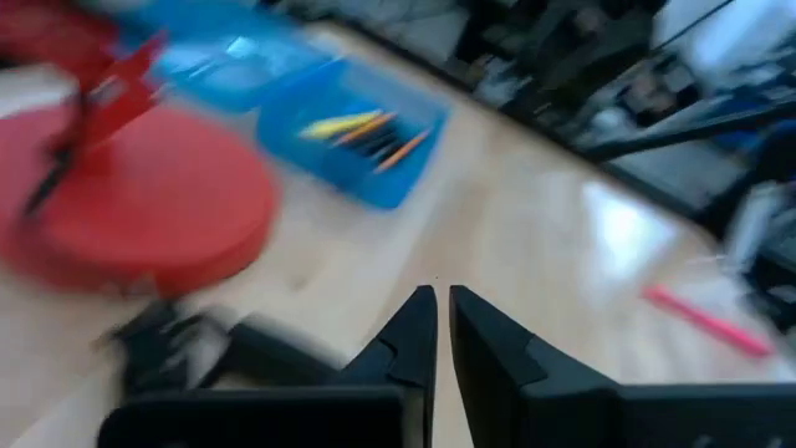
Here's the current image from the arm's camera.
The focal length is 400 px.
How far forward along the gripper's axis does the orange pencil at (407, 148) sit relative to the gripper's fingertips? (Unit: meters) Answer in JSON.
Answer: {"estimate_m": 0.324}
